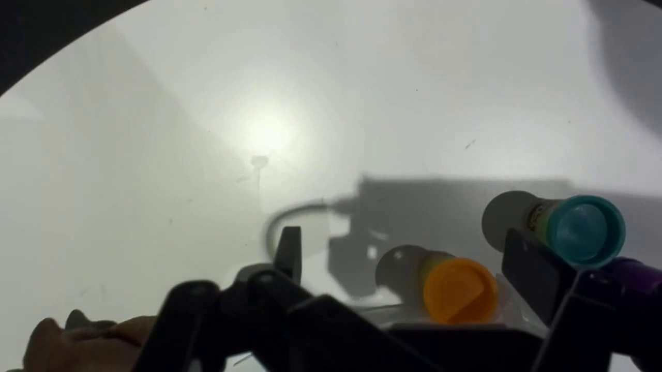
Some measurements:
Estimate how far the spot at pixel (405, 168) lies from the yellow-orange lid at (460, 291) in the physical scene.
10.6 centimetres.

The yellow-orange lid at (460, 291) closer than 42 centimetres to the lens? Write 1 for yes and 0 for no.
1

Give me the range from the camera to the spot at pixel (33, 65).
31.8 centimetres.

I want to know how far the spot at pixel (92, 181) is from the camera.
32.0 centimetres.

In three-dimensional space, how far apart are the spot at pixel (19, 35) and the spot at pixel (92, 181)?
13.5 centimetres.

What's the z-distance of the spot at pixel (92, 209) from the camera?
32.1 centimetres.

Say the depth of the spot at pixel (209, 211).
31.9 centimetres.

